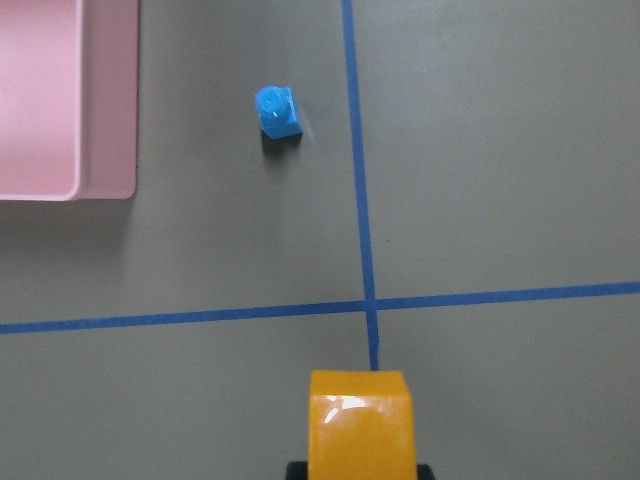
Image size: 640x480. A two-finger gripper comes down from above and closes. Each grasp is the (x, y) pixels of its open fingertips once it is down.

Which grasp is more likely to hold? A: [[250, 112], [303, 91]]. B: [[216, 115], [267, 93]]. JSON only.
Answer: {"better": "A", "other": "finger_hits_object"}

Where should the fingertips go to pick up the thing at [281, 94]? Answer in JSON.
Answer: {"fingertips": [[250, 121], [309, 107]]}

